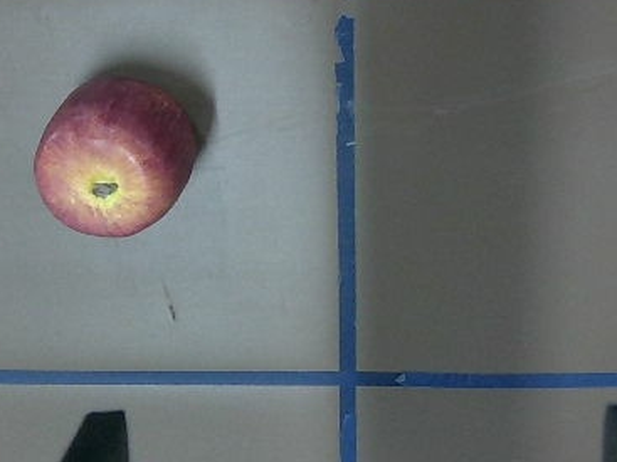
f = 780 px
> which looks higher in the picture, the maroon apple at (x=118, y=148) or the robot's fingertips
the maroon apple at (x=118, y=148)
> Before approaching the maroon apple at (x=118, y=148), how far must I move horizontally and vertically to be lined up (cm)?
left by 9.8 and up by 3.3
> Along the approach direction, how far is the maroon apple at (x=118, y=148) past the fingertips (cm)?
20.3
